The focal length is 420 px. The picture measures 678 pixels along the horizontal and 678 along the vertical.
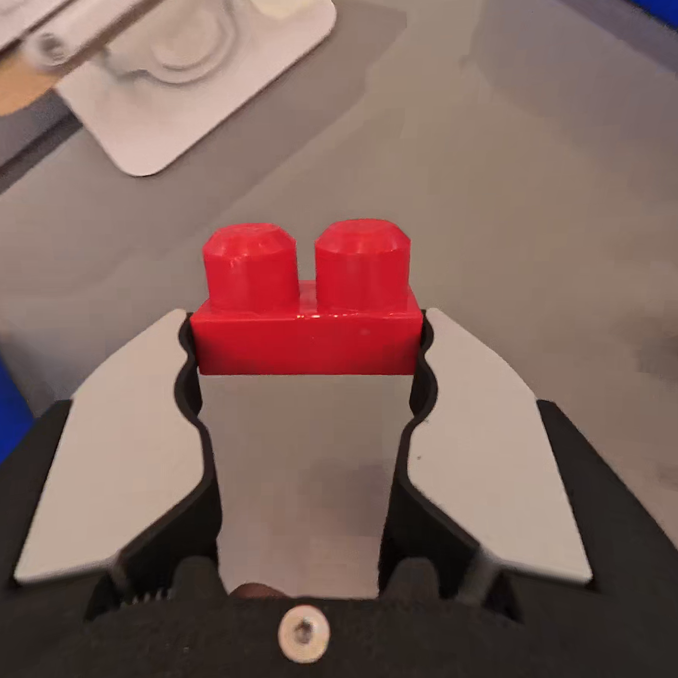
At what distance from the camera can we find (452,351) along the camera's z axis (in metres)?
0.106

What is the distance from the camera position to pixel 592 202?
0.986ft

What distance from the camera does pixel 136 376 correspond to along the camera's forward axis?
92mm

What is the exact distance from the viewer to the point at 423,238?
306mm

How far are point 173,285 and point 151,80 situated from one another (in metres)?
0.192

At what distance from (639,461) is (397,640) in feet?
0.904

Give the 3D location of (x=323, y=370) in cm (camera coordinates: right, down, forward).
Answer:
(-0.5, 0.9, 12.0)

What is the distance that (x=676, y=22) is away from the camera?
0.319 meters

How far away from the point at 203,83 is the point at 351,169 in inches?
6.09

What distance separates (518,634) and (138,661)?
43 mm

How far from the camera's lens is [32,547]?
0.058 meters

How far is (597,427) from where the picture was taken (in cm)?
26.9

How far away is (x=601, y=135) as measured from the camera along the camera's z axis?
31.1cm

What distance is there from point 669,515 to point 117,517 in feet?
0.994

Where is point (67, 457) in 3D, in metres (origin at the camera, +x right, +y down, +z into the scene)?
(-0.049, 0.021, 0.072)

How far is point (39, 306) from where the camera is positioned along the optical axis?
1.056 ft

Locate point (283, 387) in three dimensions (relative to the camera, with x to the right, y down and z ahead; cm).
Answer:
(-4.0, 3.3, 29.1)
